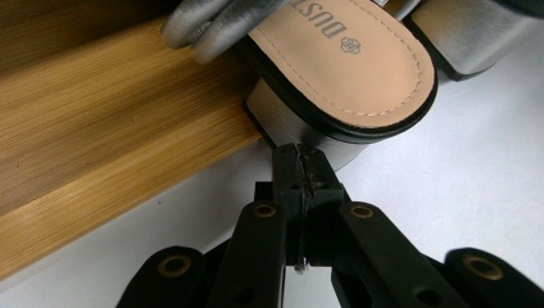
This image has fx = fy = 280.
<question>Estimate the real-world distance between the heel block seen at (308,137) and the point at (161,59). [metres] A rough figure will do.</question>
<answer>0.09</answer>
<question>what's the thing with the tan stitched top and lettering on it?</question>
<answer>it's the heel end of a shoe, with the brand name on its insole.</answer>
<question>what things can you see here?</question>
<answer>shoes, a wooden board, a black gripper, a white surface</answer>
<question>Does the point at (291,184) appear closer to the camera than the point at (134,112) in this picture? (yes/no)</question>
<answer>yes</answer>
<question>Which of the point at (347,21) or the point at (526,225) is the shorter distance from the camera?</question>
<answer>point at (347,21)</answer>
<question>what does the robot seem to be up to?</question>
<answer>it looks like the gripper is reaching for a shoe, maybe to pick it up or move it.</answer>
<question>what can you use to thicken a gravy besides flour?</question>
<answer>cornstarch</answer>
